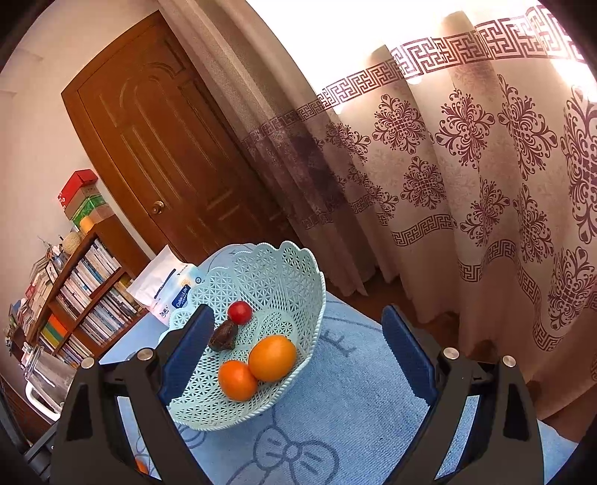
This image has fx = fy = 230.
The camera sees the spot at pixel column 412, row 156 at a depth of 17.7 inches.
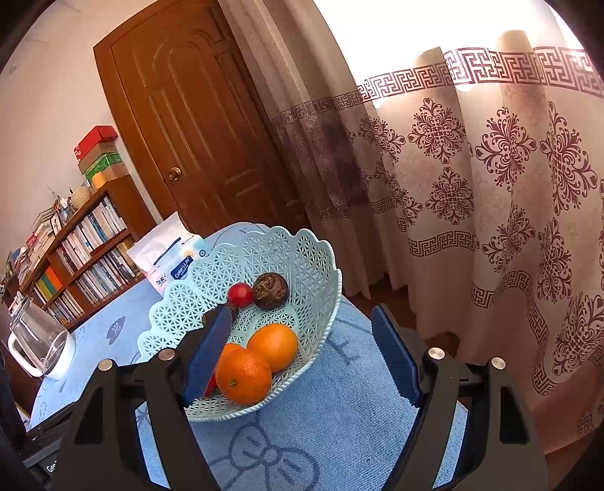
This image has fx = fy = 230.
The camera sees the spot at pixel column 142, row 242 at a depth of 13.5 inches.
